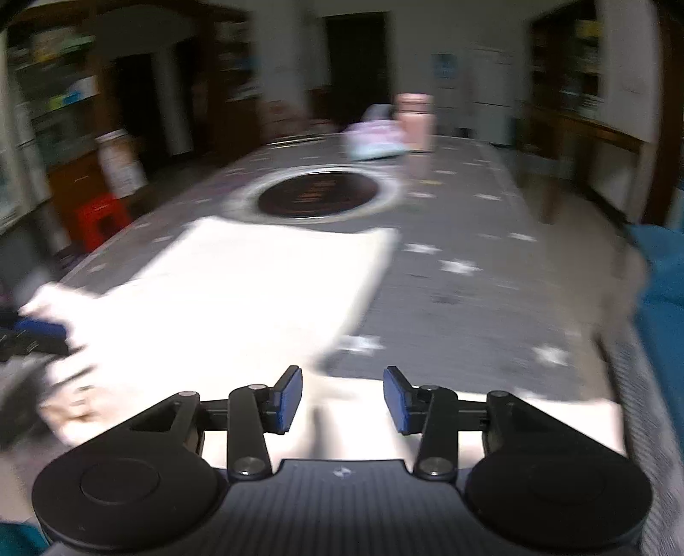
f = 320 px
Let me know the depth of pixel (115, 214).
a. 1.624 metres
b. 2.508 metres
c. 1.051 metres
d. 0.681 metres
a.
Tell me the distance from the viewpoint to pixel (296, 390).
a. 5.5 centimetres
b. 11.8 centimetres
b.
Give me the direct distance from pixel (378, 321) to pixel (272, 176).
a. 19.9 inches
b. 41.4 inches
a.
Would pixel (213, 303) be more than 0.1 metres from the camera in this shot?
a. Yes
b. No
a.
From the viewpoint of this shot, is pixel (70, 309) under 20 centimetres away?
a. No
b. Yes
a.
